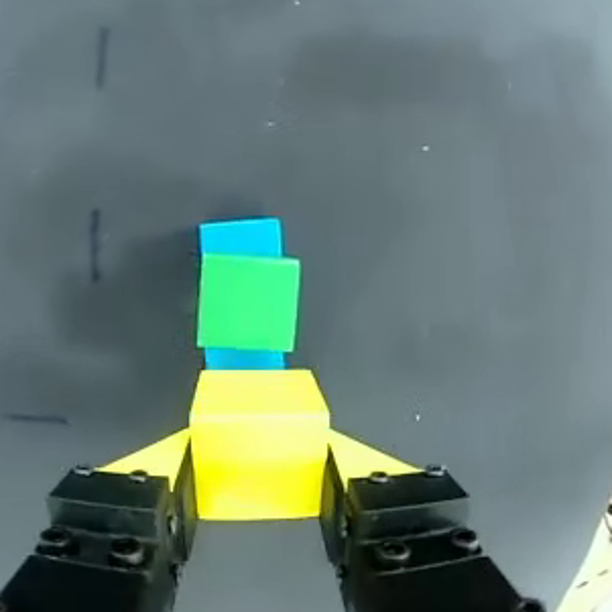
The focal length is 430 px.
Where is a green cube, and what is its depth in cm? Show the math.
Location: (249, 293)
Edges: (199, 299), (296, 305)
Span in the image = sqrt((296 - 199)^2 + (305 - 299)^2) = 97 px
Actual span ≈ 3.0 cm
Distance = focal length * actual span / span in the image = 430 * 3.0 / 97 = 13.3 cm
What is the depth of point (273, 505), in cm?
9.9
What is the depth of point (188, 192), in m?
0.186
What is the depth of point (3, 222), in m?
0.178
